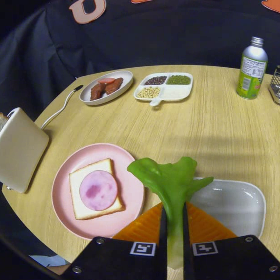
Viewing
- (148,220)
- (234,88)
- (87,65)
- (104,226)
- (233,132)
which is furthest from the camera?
(87,65)

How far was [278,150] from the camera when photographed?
193 mm

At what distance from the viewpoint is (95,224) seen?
0.696 ft

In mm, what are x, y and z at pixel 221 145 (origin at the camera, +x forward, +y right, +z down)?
(247, 152, 12)

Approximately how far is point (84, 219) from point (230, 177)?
0.885ft

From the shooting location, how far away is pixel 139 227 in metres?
0.095

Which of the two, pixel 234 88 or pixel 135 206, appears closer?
pixel 135 206

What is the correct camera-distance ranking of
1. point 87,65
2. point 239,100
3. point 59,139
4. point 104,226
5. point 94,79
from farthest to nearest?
point 87,65, point 94,79, point 59,139, point 239,100, point 104,226

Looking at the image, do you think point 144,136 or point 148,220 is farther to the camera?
point 144,136

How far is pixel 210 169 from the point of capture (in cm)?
22.8

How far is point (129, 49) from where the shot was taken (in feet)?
2.114

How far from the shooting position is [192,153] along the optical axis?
258 millimetres

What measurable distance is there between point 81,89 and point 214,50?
1.986 ft

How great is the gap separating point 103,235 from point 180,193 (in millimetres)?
169

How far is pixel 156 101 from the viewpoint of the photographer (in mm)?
352

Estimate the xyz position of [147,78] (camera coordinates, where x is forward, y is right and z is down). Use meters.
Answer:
(0.467, 0.015, -0.240)

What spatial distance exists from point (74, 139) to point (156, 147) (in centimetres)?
23.7

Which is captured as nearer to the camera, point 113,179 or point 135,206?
point 135,206

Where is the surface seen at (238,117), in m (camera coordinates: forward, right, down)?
(0.273, 0.214, -0.060)

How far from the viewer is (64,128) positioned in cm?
44.1

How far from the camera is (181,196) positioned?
136 mm

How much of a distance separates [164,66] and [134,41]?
0.804 ft

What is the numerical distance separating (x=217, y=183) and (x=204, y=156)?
0.069 meters
